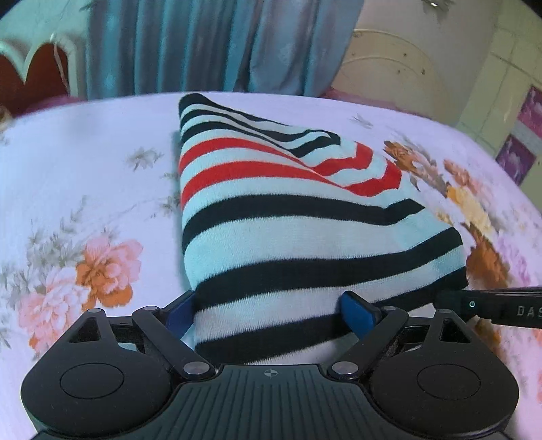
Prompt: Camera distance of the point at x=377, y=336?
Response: 3.0 in.

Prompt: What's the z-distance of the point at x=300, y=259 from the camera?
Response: 5.5 in.

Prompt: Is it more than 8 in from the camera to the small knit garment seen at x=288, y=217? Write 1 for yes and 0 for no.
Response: 0

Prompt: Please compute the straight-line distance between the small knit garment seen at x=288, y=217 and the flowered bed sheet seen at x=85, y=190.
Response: 8.2 in.

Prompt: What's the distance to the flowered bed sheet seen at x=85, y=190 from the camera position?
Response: 8.0 in.

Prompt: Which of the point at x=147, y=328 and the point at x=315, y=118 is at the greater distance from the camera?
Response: The point at x=315, y=118.

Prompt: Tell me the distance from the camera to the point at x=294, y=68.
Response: 46.8 in.

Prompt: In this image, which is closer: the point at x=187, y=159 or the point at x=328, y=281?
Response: The point at x=328, y=281.

